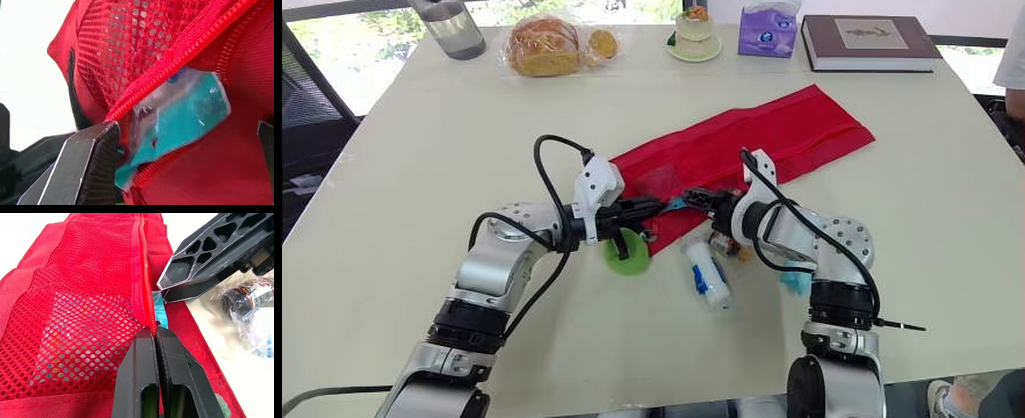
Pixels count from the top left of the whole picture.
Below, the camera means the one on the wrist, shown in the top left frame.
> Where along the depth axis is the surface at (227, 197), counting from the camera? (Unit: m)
around 0.109 m
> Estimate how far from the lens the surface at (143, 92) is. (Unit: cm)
around 10.5 cm
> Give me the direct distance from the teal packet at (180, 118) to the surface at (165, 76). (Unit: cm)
around 1.7 cm
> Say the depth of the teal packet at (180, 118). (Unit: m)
around 0.106 m
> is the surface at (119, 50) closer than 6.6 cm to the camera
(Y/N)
N
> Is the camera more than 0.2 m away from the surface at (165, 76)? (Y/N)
N
